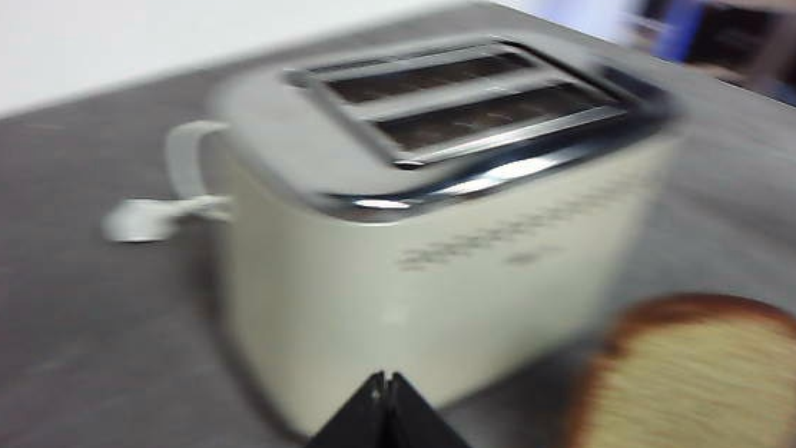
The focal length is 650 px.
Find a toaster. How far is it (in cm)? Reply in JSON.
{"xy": [430, 201], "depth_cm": 27.4}
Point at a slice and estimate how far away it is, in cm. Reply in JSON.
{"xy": [697, 401], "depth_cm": 30.8}
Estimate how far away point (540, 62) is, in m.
0.403
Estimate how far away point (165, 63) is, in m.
0.781
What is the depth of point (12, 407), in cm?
39.0
